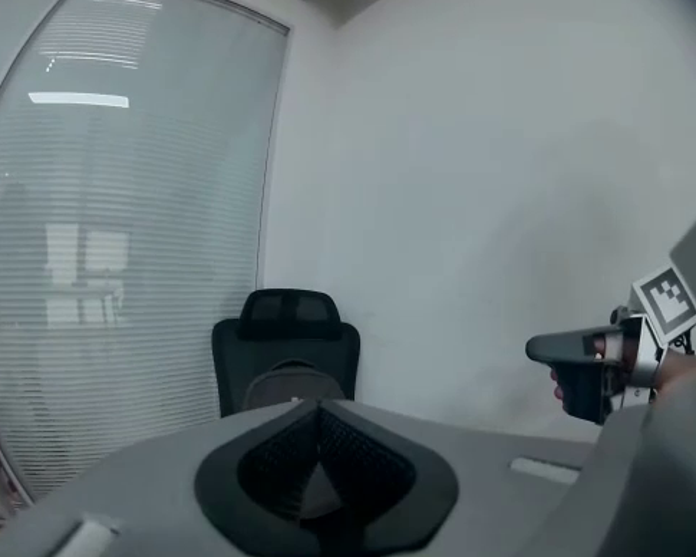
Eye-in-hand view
Question: the depth at the chair? In cm, please. Reply in plain English.
Answer: It's roughly 70.9 cm from the lens.

Question: How far apart, point to point, are the backpack @ (293, 382) and the point at (187, 293)? In cm, please. Reply in plain English.
Answer: I get 45.9 cm.

